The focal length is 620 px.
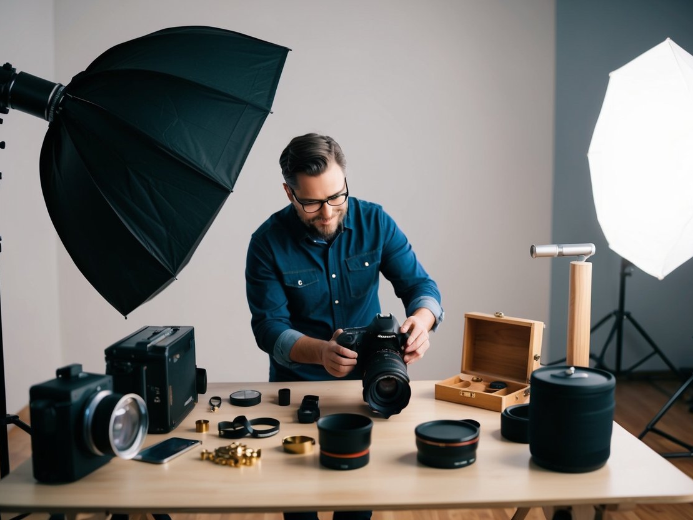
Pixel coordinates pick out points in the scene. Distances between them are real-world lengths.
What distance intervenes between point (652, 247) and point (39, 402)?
1.75 meters

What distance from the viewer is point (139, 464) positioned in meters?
1.20

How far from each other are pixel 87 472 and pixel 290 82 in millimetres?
2688

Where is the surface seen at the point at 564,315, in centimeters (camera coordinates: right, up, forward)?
(136, -35, 385)

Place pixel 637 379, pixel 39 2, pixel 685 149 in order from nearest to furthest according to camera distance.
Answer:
pixel 685 149 < pixel 39 2 < pixel 637 379

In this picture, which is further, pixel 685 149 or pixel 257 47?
pixel 685 149

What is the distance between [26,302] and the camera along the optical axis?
124 inches

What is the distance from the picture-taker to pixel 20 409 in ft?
10.4

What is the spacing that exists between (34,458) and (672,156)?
1983mm

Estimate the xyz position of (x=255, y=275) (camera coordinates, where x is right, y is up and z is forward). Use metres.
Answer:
(-0.27, -0.05, 1.84)

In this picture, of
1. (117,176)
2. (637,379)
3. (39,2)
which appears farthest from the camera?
(637,379)

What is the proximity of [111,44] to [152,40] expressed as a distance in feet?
7.05

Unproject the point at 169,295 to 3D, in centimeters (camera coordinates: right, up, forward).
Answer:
(-100, -20, 349)

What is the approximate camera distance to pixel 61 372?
114cm

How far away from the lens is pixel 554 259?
12.2ft

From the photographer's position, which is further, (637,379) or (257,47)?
(637,379)

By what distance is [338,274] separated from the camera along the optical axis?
1.91 meters

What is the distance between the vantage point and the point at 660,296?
3.80 meters

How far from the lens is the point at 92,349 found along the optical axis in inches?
140

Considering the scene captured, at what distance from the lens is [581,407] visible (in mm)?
1114

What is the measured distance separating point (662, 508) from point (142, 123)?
89.4 inches

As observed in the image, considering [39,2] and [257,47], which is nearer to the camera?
[257,47]

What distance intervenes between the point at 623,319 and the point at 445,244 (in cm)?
117
